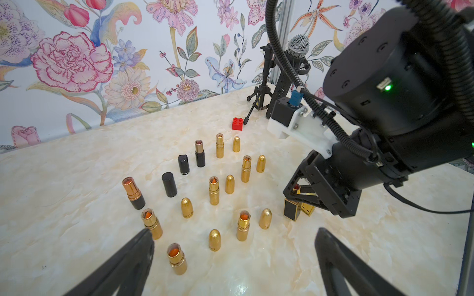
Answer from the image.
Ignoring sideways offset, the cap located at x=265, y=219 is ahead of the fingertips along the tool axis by 13.1 cm.
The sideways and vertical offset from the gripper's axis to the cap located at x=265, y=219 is 5.1 cm right and 14.2 cm down.
